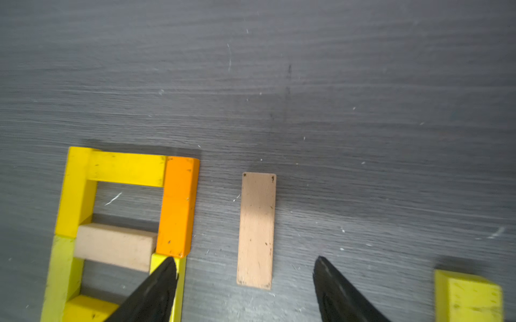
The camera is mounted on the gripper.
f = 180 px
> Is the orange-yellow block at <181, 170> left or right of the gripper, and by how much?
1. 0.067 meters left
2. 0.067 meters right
1.
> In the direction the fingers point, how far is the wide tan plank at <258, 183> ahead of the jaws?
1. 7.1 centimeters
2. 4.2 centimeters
1.
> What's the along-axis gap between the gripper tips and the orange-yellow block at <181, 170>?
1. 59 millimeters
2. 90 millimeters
2.
